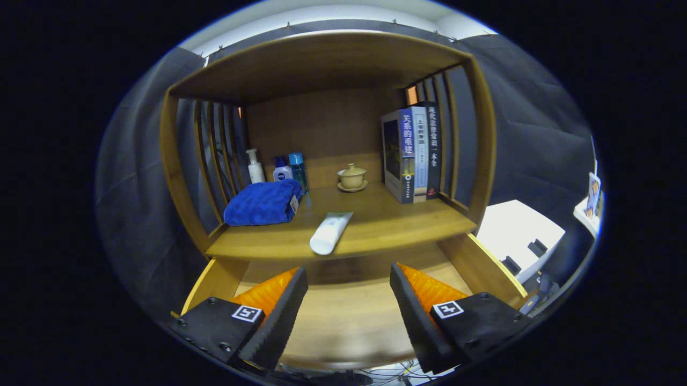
Q1. which is deeper the desk at column 386, row 228 or the beige lidded cup at column 352, row 177
A1. beige lidded cup

Q2. Camera distance of the pulled-out drawer at column 343, row 311, in cm?
A2. 28.0

Q3. depth of the spot at pixel column 266, row 131
(Unit: cm)
A3. 51.0

Q4. I'm trying to tell which is farther from the camera, the white pump bottle at column 255, row 166 or the cabinet at column 332, row 69.
A4. white pump bottle

Q5. Depth-wise, the tube at column 330, row 233 or the spot at pixel column 496, row 197: which comes first?
A5. tube at column 330, row 233

Q6. For the teal bottle at column 298, row 167 and the deep blue towel at column 263, row 202, whose distance to the camera is larger?
A6. teal bottle

Q7. distance from the cabinet at column 332, row 69 to the white pump bottle at column 255, row 166, in cm?
A7. 40.9

Q8. For this image, determine the depth of the spot at pixel column 257, row 236. (Unit: cm)
A8. 33.4

